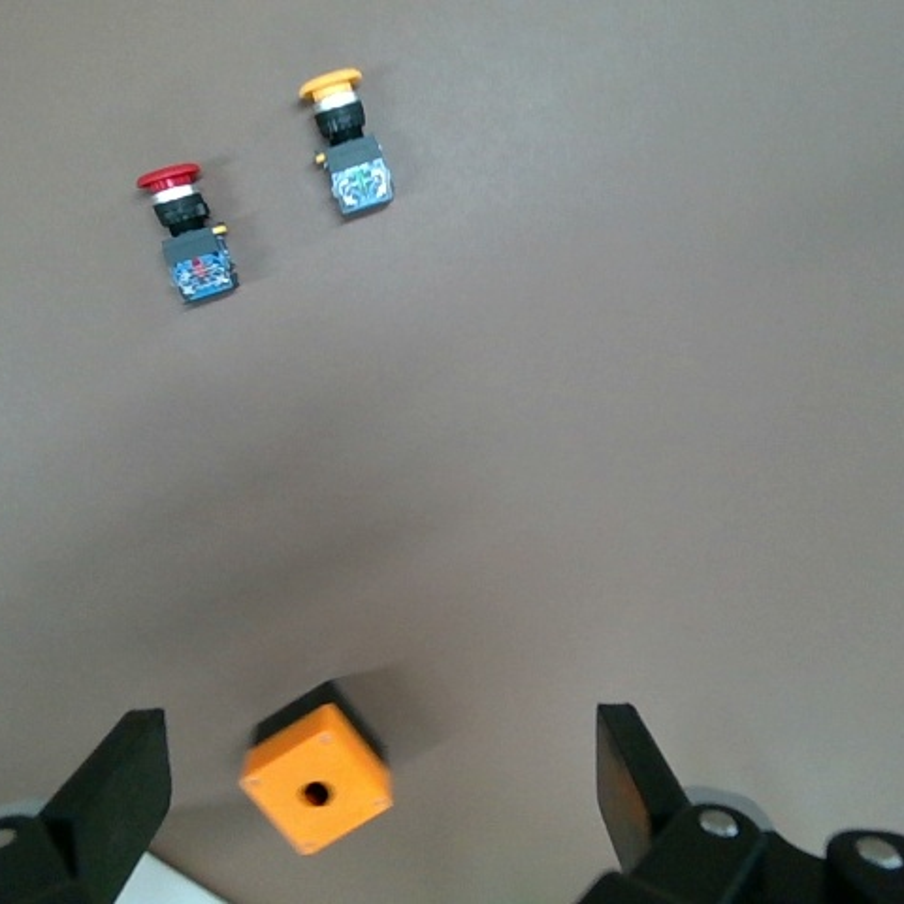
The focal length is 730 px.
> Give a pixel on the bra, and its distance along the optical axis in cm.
not in the image
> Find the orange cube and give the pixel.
(317, 791)
